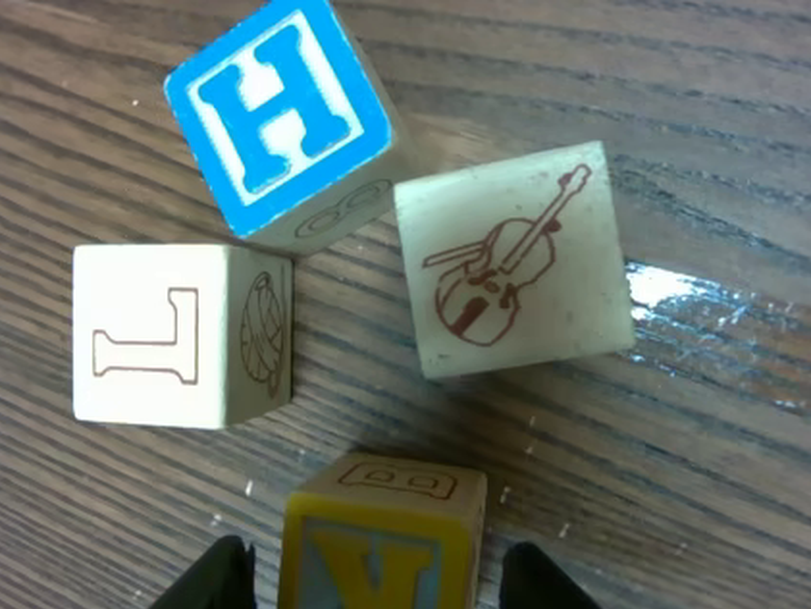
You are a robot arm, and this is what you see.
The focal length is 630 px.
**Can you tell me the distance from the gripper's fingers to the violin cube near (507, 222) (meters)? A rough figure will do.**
I estimate 0.06 m.

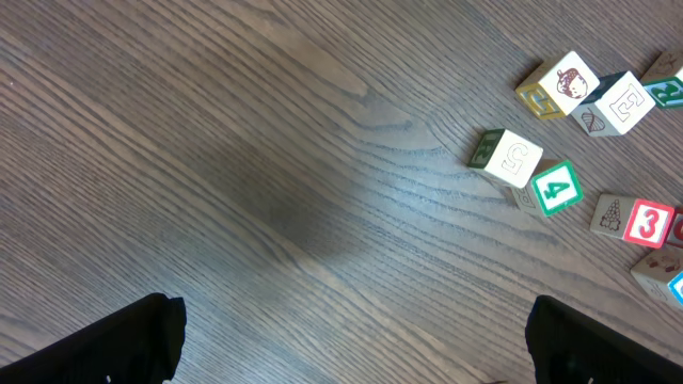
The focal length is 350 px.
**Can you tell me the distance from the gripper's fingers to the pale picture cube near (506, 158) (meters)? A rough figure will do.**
I estimate 0.18 m.

